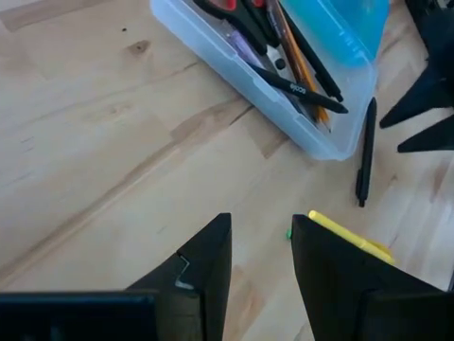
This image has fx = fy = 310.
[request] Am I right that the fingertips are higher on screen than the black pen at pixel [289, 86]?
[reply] No.
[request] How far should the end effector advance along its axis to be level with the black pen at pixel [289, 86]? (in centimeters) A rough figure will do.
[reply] About 20 cm.
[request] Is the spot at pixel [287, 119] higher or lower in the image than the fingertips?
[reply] In the image, the spot at pixel [287, 119] appears higher than the fingertips.
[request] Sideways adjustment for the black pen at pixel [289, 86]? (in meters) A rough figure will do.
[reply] Something like 0.04 m right.
